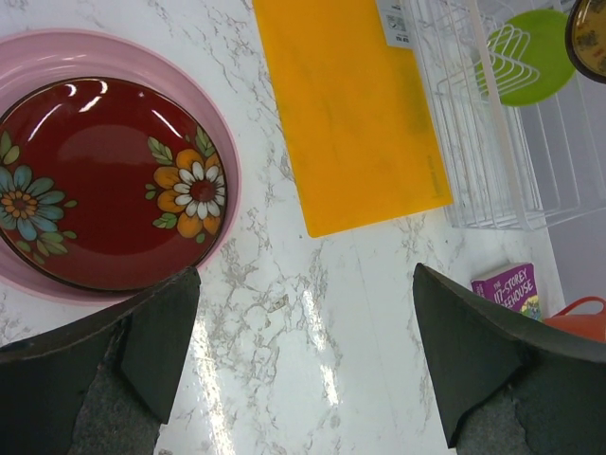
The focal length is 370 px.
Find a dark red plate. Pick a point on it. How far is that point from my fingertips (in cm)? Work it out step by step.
Where the fingertips would meet: pixel (304, 275), depth ≈ 14.9 cm
Dark red plate: pixel (115, 189), depth ≈ 27.5 cm
Forward = object depth − fingertip depth = 27.5 − 14.9 = 12.6 cm
Right of the fingertips ≈ -14.2 cm
Down from the fingertips ≈ -4.8 cm
Distance = √(forward² + right² + down²) = √(12.6² + (-14.2)² + (-4.8)²) = 19.6 cm
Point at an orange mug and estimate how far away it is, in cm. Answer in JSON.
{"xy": [590, 326], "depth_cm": 55.9}
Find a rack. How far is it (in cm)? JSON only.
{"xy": [556, 180], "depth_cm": 76.6}
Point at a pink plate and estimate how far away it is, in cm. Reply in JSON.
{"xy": [36, 59], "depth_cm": 25.5}
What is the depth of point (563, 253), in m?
0.77
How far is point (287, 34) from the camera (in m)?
0.41
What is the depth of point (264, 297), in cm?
34.6
